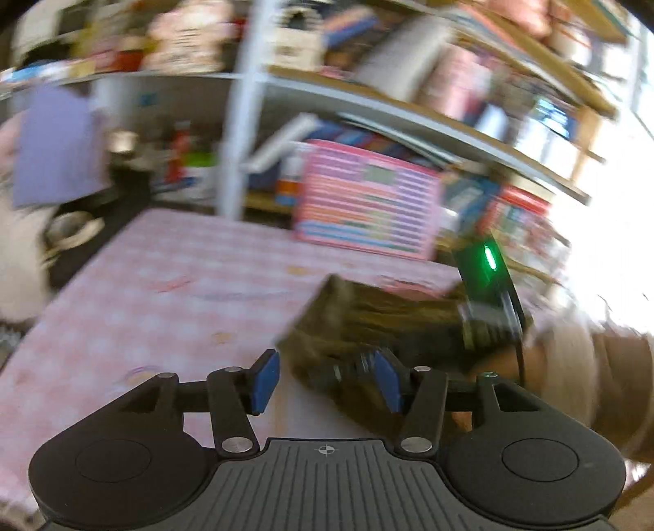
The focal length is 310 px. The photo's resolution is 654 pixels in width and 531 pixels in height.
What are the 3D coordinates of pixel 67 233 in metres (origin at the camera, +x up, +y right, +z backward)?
(0.080, -0.425, -0.359)

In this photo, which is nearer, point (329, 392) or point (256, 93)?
point (329, 392)

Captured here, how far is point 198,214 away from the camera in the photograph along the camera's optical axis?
0.601 metres

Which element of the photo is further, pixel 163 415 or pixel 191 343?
pixel 191 343

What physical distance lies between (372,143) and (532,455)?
0.678 metres

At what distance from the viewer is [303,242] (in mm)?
603

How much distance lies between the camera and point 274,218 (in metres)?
0.664

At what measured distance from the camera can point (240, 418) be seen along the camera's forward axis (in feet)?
0.230

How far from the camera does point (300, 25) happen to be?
1.437ft

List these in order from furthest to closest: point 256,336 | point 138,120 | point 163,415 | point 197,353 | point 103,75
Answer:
point 138,120 > point 103,75 > point 256,336 > point 197,353 > point 163,415

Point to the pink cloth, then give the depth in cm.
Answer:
(164, 286), 38.8 cm

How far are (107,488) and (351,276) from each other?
1.674 ft

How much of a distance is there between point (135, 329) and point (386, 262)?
0.477 m

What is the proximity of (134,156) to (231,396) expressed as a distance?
0.729 metres

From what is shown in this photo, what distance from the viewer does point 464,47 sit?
474mm

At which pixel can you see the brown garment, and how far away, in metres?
(380,327), 0.387 metres

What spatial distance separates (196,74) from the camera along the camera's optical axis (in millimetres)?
464

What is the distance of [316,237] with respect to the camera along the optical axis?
1.981 feet

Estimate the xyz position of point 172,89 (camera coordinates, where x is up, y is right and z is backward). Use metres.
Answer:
(0.564, -0.452, -0.676)
